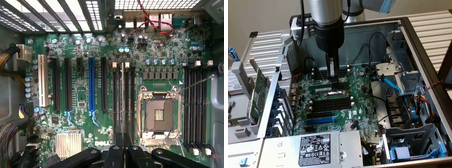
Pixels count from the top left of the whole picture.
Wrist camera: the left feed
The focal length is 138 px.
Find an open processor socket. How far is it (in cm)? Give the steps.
Position in the image: (159, 115)
Endpoints: (158, 91), (159, 144)
Apparent size = √((159 - 158)² + (144 - 91)²) = 53 px
Actual size ≈ 9.0 cm
Distance from the camera = focal length × actual size / apparent size = 138 × 9.0 / 53 = 23.4 cm
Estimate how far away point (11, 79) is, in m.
0.21
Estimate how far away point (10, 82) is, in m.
0.21
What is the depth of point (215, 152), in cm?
23.1
